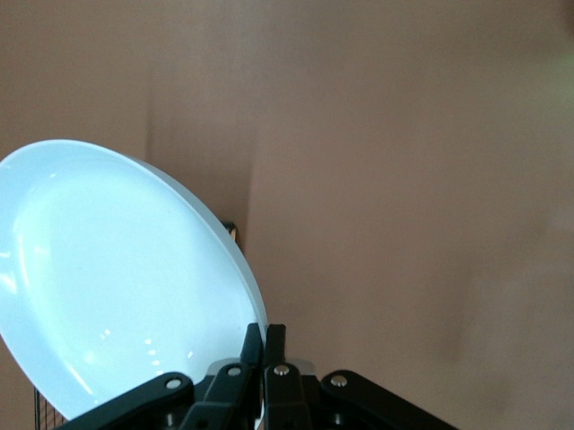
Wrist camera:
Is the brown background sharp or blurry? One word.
Blurry
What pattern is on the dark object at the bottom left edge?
a grid of thin wires
distance from camera to the plate near (x=117, y=287)?
Around 0.193 m
How much more depth does the spot at pixel (x=450, y=195) have than the spot at pixel (x=112, y=224)?
Around 0.391 m
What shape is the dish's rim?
The rim is round, appearing as an oval from this angle.
